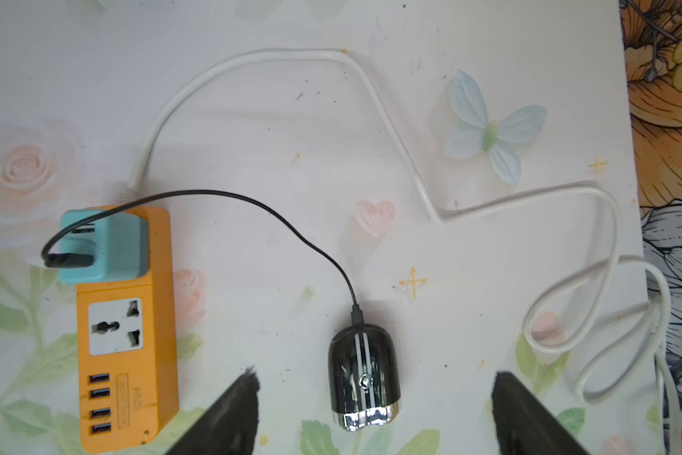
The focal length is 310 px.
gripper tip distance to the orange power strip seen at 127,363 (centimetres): 22
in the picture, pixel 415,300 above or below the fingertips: above
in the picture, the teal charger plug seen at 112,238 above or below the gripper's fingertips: above
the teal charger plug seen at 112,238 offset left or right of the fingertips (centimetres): left 16
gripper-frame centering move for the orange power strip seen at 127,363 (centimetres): left 18, down 10
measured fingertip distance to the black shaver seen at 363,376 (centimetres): 17
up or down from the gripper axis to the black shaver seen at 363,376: down
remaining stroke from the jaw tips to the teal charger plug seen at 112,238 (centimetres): 10
